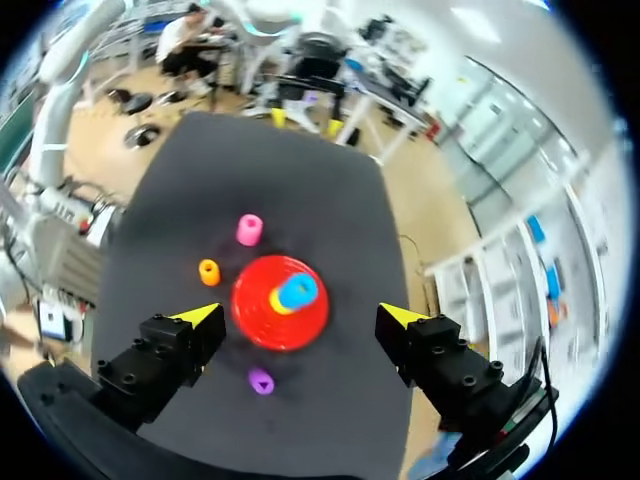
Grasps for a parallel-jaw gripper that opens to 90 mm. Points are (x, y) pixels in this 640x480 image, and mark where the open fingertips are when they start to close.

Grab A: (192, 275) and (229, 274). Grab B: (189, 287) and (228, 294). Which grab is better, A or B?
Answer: A

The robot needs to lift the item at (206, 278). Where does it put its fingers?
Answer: [[196, 279], [224, 271]]

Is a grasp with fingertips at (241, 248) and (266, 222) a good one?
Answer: Yes

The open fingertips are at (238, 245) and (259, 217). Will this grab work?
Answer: Yes

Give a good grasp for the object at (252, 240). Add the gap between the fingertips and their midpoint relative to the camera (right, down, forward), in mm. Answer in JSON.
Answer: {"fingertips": [[233, 228], [264, 235]], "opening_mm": 59, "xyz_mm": [-109, -3, 381]}

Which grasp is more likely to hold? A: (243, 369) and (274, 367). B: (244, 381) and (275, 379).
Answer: B

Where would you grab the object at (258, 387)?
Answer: [[247, 388], [274, 374]]

